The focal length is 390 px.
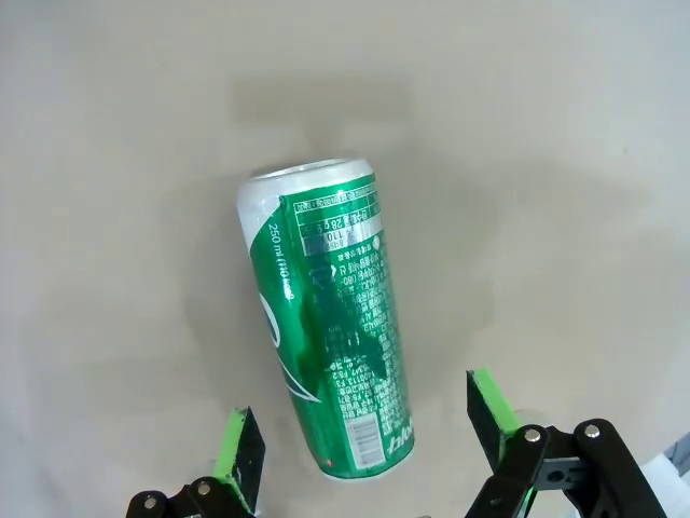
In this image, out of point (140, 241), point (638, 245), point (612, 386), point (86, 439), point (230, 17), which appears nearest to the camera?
point (230, 17)

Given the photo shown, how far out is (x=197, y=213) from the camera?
0.165 meters

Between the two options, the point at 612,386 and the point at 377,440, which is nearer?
the point at 377,440

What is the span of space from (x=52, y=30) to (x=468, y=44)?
206 millimetres

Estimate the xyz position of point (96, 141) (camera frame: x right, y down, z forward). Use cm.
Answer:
(-11.4, -5.7, 14.7)

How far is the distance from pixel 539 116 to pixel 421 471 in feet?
0.743

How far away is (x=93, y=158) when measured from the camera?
14.9 cm

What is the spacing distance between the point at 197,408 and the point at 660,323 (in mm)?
335

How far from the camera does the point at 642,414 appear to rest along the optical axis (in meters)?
0.267

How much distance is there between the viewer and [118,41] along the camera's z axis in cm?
13.6

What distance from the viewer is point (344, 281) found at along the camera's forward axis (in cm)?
13.3

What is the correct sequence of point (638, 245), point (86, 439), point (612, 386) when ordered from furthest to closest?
point (612, 386) > point (638, 245) > point (86, 439)

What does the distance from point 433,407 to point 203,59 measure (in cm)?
21.8

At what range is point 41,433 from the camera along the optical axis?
182 millimetres

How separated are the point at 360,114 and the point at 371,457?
0.149m

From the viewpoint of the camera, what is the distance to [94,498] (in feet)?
0.664

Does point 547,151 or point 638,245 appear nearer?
point 547,151

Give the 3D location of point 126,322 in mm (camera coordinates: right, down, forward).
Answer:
(-110, 28, 173)

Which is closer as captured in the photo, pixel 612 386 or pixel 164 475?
pixel 164 475

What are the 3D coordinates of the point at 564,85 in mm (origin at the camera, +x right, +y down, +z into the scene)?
(119, -98, 173)

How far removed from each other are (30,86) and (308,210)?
0.160 m

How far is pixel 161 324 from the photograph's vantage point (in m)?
0.176

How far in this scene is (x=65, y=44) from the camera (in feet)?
0.426
